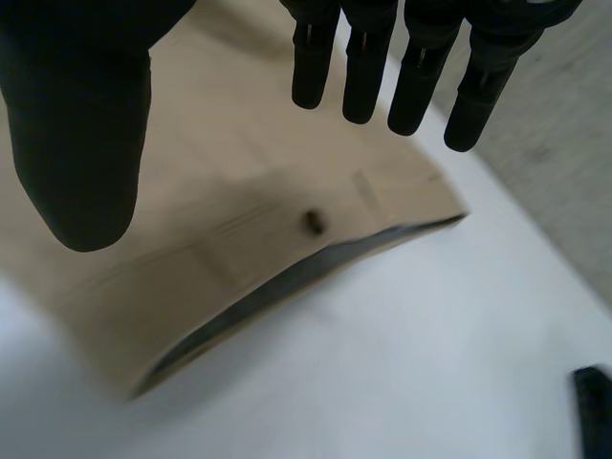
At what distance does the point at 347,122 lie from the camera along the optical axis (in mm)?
362

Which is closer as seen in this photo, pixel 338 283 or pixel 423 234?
pixel 338 283

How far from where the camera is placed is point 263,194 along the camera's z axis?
0.823 feet

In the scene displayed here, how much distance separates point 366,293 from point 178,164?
152mm

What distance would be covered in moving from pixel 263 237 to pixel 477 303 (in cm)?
22.5

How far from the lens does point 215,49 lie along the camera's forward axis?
30.8cm

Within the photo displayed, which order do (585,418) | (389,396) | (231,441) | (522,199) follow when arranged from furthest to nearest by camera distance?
(522,199)
(585,418)
(389,396)
(231,441)

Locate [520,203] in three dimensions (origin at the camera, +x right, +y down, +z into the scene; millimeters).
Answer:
(343, -36, 588)

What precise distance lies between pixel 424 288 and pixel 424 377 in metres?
0.08

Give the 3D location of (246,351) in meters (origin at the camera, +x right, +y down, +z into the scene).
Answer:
(-0.029, 0.065, 0.196)

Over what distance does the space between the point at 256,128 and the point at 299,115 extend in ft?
0.18

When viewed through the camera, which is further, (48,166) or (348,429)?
(348,429)

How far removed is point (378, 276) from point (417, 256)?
62 mm

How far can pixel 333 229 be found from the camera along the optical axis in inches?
10.52

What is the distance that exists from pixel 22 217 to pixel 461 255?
13.93 inches

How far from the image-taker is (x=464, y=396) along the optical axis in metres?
0.27

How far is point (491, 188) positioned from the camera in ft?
1.83

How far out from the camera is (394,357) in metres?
0.25

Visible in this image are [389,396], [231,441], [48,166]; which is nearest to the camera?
[48,166]

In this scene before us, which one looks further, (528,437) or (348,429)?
(528,437)

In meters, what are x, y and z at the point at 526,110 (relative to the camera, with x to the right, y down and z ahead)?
(0.328, -0.170, 0.547)

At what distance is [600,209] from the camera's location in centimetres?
52.1

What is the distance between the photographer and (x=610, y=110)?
1.592 feet
